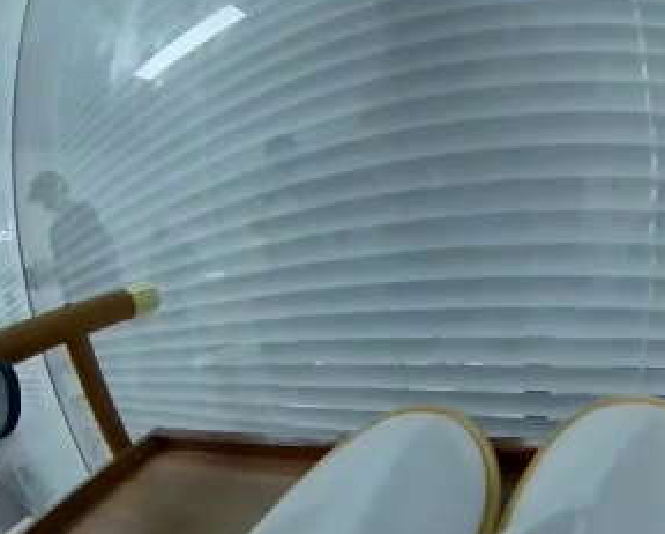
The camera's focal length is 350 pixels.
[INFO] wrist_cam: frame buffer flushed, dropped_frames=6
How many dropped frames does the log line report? The log line reports 6 dropped frames.
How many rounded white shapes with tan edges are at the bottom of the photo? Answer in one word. Two
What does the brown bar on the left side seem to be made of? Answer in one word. Wood
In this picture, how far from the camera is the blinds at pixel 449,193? about 25 cm
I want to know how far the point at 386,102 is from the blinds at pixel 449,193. about 8 cm
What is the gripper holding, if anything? The gripper doesn't appear to be holding anything.
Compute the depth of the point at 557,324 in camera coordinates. about 21 cm
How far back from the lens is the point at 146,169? about 41 cm
